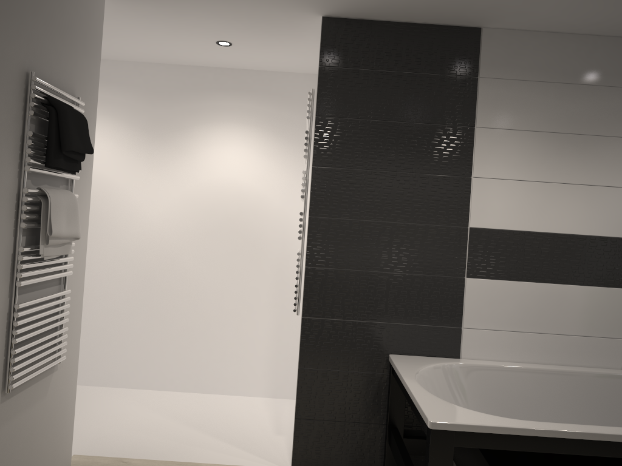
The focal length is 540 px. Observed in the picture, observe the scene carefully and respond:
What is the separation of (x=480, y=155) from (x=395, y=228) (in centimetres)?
63

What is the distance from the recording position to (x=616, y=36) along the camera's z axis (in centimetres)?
301

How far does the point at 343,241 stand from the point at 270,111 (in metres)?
1.61

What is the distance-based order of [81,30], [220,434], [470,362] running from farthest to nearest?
[220,434] → [470,362] → [81,30]

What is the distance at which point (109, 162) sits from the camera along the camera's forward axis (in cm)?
417

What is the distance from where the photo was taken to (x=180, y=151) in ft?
13.7

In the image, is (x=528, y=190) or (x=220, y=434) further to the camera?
(x=220, y=434)

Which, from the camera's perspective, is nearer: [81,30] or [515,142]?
[81,30]

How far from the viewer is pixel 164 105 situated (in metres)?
4.18

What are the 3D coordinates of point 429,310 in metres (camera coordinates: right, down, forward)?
(0.65, 0.53, 2.98)

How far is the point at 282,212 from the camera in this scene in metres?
4.18

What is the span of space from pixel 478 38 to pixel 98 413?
3.37 m

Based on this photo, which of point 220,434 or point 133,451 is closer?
point 133,451

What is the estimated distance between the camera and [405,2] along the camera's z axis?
2755mm

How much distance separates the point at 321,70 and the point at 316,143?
41cm

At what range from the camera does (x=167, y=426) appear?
3469 mm

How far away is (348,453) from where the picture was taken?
297 cm

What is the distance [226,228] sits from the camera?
4.18 m

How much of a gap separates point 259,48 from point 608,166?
7.49ft

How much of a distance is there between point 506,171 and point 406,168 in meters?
0.55

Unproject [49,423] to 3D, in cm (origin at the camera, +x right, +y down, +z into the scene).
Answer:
(-125, 99, 257)

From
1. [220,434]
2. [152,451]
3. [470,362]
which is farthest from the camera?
[220,434]

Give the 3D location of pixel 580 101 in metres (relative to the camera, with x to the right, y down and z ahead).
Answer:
(1.51, -0.64, 3.00)
